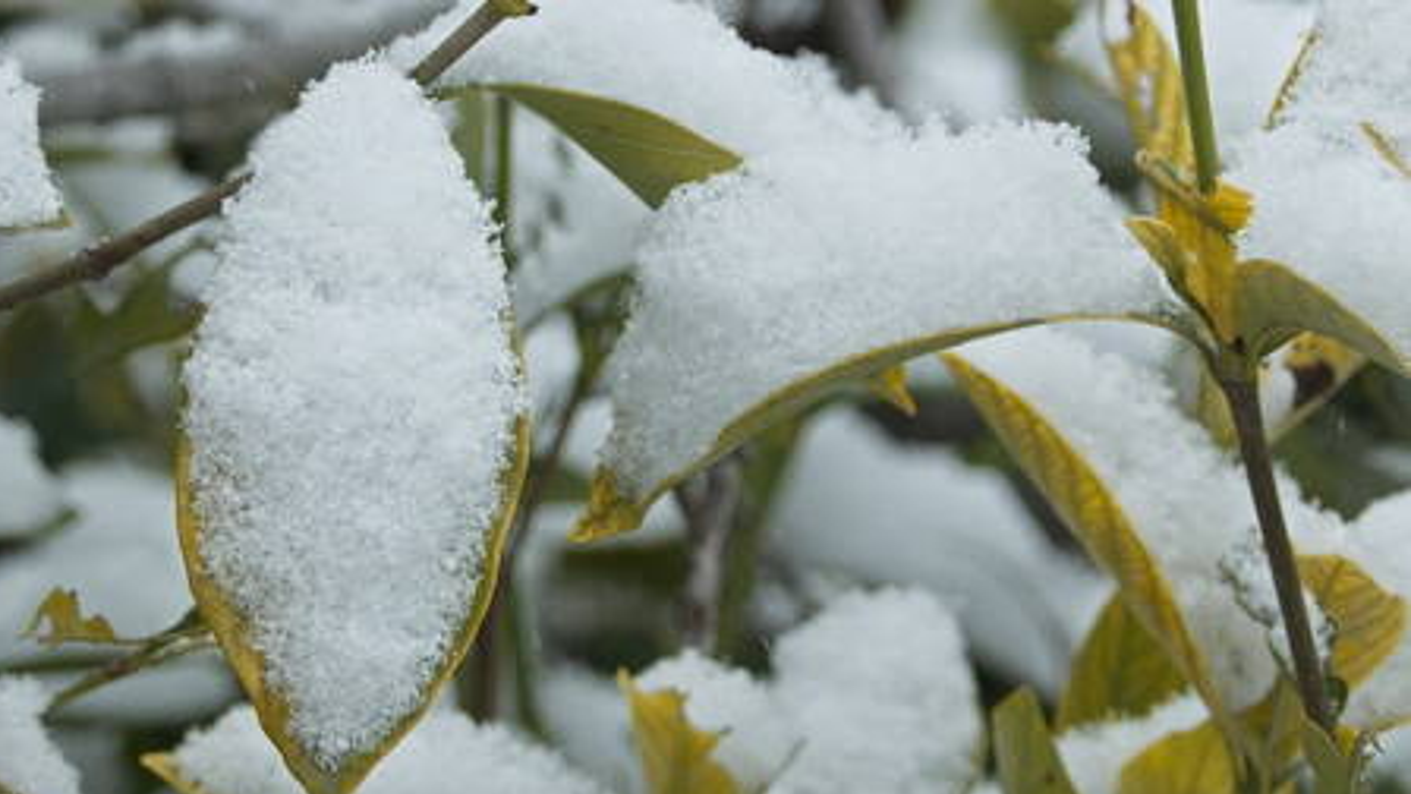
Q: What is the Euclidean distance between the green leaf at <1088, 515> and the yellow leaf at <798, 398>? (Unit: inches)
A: approximately 2.0 inches
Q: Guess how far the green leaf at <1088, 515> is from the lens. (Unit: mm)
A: approximately 386 millimetres
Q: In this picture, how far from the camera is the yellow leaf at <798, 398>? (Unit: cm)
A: approximately 34.9 centimetres
